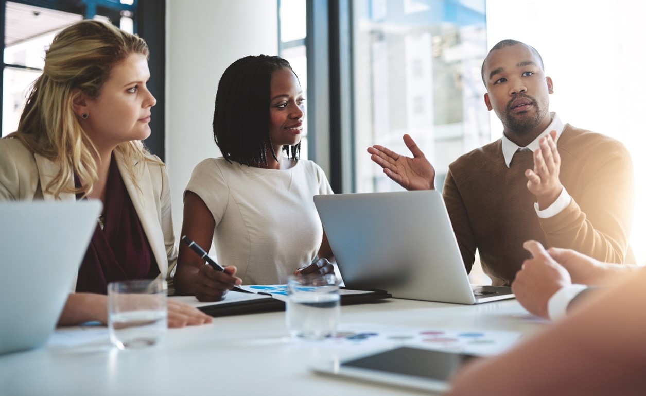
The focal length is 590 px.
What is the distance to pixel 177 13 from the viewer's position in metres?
3.37

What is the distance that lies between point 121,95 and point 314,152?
183 cm

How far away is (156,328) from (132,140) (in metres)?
1.10

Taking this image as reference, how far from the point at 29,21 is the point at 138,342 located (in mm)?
2654

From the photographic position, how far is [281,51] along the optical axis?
3657 mm

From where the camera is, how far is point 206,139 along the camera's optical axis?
11.2ft

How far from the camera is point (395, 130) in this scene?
3255mm

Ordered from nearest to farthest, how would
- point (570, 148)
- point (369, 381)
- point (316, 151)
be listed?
1. point (369, 381)
2. point (570, 148)
3. point (316, 151)

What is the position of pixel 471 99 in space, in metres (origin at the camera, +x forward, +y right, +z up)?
(2.83, 0.72, 0.47)

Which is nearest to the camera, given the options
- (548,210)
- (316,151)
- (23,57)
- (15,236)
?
(15,236)

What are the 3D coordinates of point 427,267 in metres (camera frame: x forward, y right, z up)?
(1.27, 0.23, -0.15)

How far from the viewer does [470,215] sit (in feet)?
6.81

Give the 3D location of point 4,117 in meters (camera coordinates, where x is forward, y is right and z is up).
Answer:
(2.89, -1.57, 0.40)

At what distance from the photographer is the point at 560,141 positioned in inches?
77.4

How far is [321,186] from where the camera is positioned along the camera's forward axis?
89.4 inches

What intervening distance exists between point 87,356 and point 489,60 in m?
1.73

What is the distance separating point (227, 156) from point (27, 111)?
669mm

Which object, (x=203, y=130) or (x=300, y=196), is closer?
(x=300, y=196)

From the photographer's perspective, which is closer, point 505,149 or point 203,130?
point 505,149

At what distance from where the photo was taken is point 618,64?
219 cm

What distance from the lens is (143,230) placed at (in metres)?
1.71

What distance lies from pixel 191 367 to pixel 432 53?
2.58m
